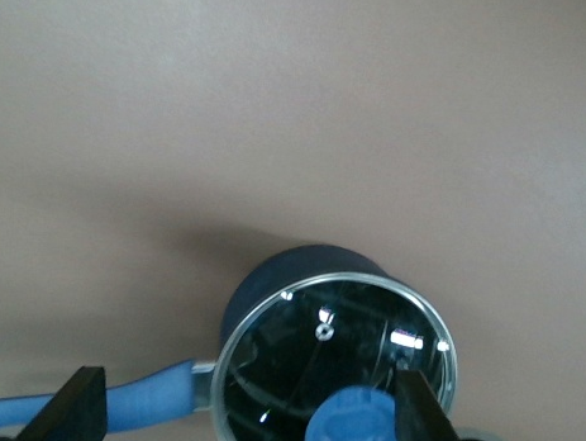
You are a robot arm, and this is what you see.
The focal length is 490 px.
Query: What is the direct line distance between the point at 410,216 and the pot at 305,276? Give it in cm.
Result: 13.5cm
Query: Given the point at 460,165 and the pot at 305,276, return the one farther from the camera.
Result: the point at 460,165
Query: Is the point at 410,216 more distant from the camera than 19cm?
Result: yes
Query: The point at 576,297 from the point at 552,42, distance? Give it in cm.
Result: 23.1cm
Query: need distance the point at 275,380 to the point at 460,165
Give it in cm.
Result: 23.0cm
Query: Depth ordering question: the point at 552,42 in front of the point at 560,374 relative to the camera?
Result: yes
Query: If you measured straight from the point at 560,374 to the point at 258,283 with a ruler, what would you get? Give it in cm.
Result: 31.7cm
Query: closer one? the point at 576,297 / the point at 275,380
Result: the point at 275,380
